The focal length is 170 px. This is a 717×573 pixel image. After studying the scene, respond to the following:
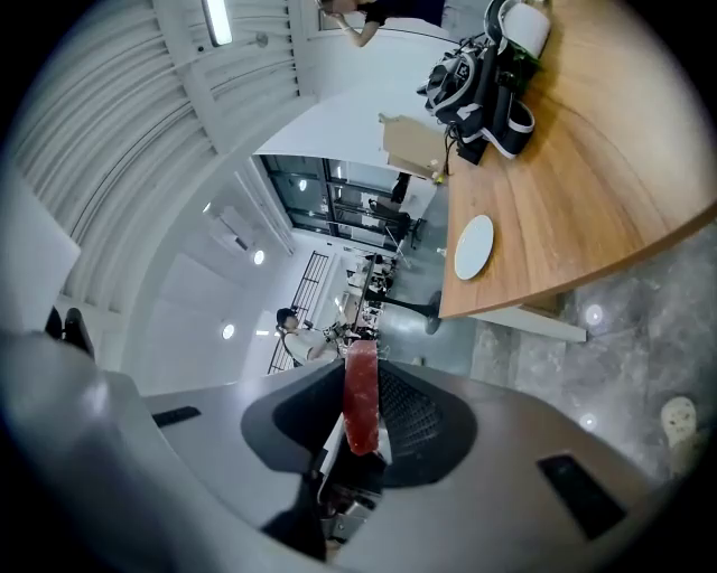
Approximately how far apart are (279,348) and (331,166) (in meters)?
5.92

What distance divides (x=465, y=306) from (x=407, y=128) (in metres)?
3.25

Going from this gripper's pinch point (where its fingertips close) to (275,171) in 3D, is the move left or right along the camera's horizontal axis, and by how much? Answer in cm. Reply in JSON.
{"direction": "left", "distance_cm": 257.2}

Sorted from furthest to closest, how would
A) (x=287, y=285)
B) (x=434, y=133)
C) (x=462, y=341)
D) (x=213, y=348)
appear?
1. (x=287, y=285)
2. (x=213, y=348)
3. (x=434, y=133)
4. (x=462, y=341)

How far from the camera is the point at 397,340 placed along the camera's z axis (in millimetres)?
2690

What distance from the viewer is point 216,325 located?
4.21m

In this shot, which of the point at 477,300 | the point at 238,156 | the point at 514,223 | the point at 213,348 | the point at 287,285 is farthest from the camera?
the point at 287,285

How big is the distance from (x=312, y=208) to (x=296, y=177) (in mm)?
1304

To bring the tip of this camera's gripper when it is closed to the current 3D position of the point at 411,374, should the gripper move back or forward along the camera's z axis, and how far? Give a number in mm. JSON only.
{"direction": "back", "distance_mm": 28}

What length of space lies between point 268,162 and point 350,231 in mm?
3488

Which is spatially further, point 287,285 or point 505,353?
point 287,285

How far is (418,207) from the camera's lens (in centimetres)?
337.9

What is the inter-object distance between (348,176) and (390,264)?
3.14 meters

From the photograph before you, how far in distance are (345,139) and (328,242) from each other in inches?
160.73

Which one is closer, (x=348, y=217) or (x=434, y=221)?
(x=434, y=221)

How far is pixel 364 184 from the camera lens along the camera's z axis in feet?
13.33

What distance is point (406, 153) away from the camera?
2.60 m

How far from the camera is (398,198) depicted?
139.00 inches

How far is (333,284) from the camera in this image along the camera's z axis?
6585 millimetres

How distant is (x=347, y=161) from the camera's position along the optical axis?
351.2 cm

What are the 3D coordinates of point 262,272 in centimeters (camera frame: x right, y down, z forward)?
(-381.5, -38.9, 601.6)

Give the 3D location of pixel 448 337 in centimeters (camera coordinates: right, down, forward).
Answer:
(71.2, 44.8, 125.3)

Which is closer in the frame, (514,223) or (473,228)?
(514,223)

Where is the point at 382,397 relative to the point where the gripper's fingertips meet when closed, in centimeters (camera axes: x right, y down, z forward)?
(2.0, 1.9, -1.4)

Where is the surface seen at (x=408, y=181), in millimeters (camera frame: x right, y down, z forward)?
(942, -2014, 3025)

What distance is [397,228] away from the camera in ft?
11.35

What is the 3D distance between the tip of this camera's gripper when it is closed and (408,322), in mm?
2490
